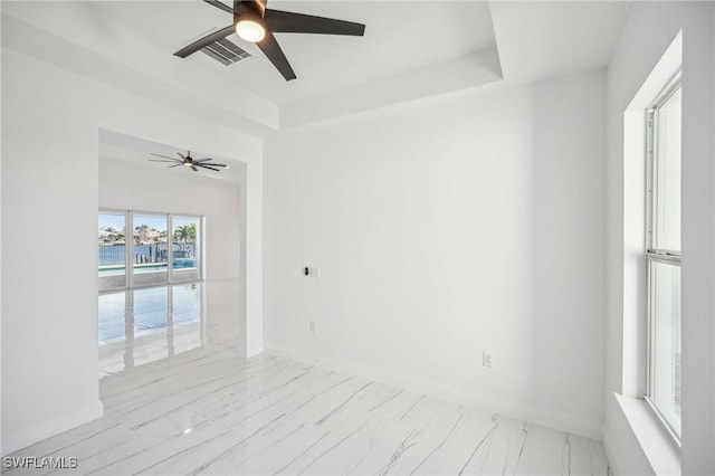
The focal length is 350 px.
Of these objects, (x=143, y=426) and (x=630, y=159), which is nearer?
(x=630, y=159)

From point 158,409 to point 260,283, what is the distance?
1723 mm

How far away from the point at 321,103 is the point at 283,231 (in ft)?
4.89

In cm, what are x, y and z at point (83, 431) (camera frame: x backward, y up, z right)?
(-253, -138, -196)

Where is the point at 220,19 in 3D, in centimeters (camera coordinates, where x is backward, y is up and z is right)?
(-248, 153, -96)

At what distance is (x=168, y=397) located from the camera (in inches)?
122

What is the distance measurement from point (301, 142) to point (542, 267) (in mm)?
2737

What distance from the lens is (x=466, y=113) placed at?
9.94 feet

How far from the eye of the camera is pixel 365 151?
3.54 meters

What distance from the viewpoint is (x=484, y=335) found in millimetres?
2934

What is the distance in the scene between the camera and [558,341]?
8.65 feet

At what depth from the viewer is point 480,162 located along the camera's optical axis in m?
2.94

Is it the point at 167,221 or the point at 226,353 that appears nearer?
the point at 226,353

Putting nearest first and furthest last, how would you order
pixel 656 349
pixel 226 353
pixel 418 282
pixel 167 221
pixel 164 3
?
pixel 656 349
pixel 164 3
pixel 418 282
pixel 226 353
pixel 167 221

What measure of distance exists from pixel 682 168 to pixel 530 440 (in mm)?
2069

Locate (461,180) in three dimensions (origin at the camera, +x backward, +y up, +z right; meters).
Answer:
(-3.02, 0.49, 0.89)

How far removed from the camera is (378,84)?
3266 mm

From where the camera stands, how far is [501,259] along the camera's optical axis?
2.86 m

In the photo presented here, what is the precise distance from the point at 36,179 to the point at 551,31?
3.46m

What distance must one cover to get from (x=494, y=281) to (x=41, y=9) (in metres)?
3.53

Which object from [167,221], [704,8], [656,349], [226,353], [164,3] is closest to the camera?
[704,8]

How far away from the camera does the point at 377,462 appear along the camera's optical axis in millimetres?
2238
